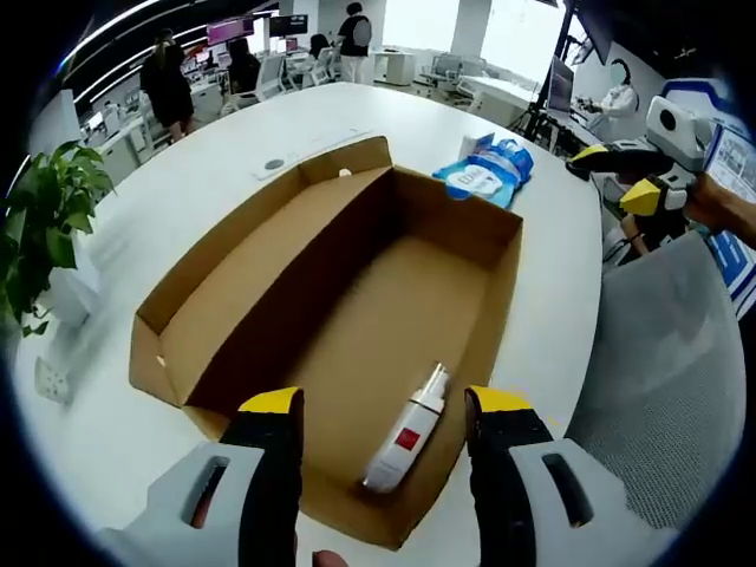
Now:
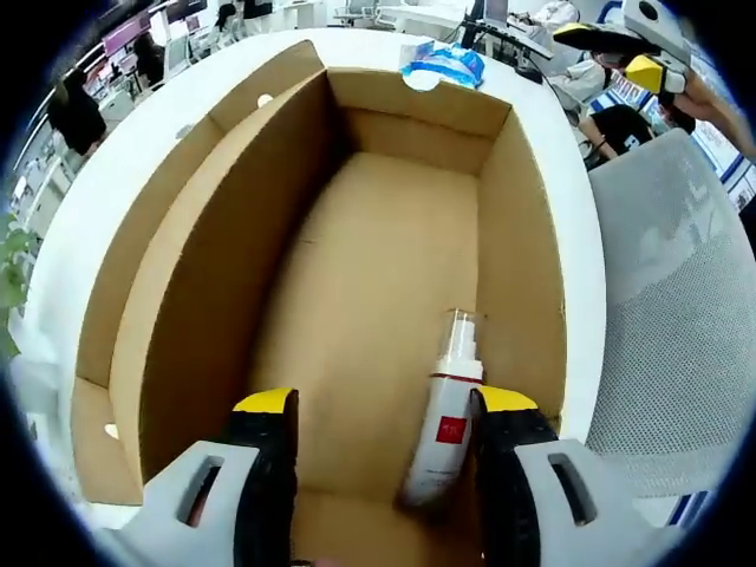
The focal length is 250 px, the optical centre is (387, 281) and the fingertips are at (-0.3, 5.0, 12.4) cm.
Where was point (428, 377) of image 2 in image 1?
[406, 405]
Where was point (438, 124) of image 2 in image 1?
[467, 225]
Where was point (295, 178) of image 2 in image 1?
[356, 246]
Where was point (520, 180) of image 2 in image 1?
[506, 283]
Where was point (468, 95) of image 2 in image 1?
[490, 208]
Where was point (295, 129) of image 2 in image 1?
[363, 211]
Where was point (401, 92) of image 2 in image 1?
[442, 197]
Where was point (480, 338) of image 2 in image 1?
[449, 386]
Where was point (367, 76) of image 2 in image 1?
[421, 180]
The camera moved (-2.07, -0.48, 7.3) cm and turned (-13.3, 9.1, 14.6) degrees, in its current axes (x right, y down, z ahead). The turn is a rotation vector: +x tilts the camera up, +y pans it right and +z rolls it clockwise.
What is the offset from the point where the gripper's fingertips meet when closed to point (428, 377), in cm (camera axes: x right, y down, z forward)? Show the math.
Match in image 1: (406, 405)
Lens distortion: too large to triangulate
Estimated depth ≈ 15.1 cm
Right of the camera ≈ 2.7 cm
Down from the camera ≈ 6.1 cm
Offset = (right, down, depth) - fingertips = (2.7, 6.1, 15.1) - (-0.3, 5.0, 12.4) = (3.0, 1.1, 2.7) cm
Between the fingers? no
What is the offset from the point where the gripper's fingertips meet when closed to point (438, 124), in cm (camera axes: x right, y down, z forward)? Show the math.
Match in image 1: (467, 225)
Lens distortion: too large to triangulate
Estimated depth ≈ 17.6 cm
Right of the camera ≈ 4.3 cm
Down from the camera ≈ -13.1 cm
Offset = (right, down, depth) - fingertips = (4.3, -13.1, 17.6) - (-0.3, 5.0, 12.4) = (4.6, -18.1, 5.2) cm
Between the fingers? no
